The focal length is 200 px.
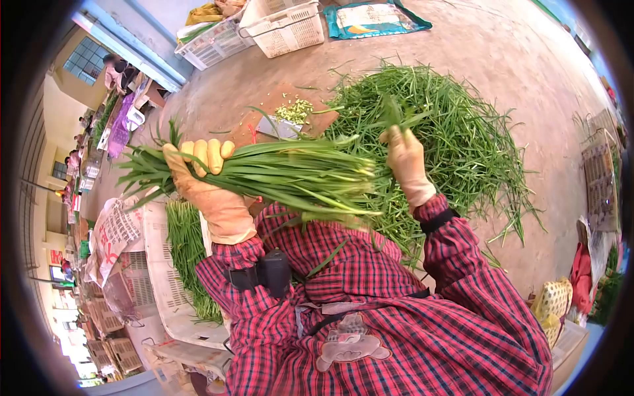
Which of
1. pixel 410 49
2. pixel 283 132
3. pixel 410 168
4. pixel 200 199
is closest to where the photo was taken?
pixel 200 199

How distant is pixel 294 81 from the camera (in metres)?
1.03

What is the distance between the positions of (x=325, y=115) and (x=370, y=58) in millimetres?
655

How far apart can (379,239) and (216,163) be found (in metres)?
0.60

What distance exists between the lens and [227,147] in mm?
239

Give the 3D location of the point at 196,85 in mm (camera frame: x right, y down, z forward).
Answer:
(-1144, -982, 1348)

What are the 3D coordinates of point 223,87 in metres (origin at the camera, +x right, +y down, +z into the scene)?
(-0.750, -0.802, 1.212)

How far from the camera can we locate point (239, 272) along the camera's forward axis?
253 mm

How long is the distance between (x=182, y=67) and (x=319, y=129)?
1.69m

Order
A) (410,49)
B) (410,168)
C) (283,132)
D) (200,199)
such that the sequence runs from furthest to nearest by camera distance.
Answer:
1. (410,49)
2. (283,132)
3. (410,168)
4. (200,199)

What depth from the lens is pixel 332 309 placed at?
338mm

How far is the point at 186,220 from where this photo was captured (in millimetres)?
670

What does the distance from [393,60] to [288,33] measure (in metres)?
0.66

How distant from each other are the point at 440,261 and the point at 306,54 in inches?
52.94

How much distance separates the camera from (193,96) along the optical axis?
1334 mm

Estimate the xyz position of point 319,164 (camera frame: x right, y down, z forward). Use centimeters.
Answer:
(-0.8, -4.5, 29.4)

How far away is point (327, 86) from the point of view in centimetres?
98.5

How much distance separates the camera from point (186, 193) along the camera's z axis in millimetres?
211

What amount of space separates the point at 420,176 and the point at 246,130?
63.3 centimetres

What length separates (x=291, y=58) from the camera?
110.4 cm

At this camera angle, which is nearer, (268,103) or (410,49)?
(268,103)

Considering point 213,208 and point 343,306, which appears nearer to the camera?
point 213,208
